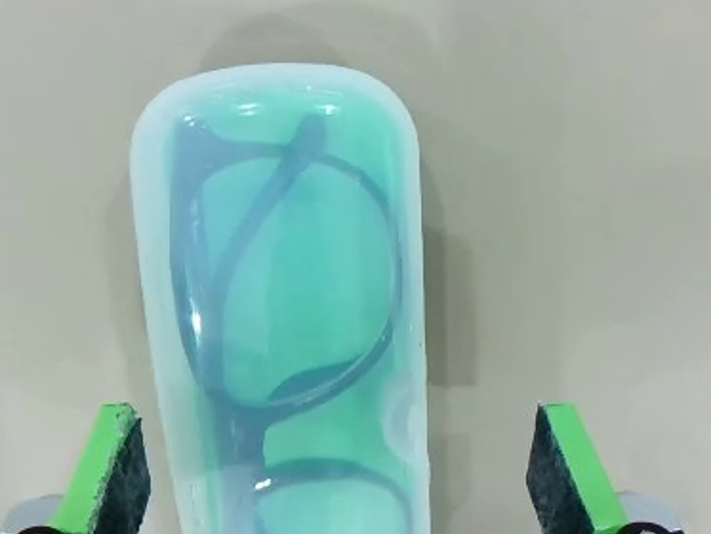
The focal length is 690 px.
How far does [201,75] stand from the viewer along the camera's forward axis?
15.6 centimetres

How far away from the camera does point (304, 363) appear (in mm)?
146

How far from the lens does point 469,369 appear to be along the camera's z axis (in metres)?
0.173

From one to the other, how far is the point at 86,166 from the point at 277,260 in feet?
0.194

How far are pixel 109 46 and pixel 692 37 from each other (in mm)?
145

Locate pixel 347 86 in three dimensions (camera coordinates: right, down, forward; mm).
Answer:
(-2, -38, 141)

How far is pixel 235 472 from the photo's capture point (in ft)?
0.500

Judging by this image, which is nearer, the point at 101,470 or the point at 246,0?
the point at 101,470

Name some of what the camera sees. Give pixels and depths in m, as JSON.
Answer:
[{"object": "case", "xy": [286, 367], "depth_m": 0.146}]

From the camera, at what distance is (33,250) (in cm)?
16.6

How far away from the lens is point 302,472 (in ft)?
0.501

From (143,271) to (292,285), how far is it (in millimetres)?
36

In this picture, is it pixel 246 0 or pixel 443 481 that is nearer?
pixel 246 0

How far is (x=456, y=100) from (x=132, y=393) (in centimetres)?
11.1

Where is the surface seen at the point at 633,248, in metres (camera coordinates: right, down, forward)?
(0.070, -0.004, 0.165)

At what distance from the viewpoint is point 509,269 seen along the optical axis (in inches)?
6.56

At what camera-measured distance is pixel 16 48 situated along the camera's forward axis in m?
0.154

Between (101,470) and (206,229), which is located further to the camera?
(206,229)
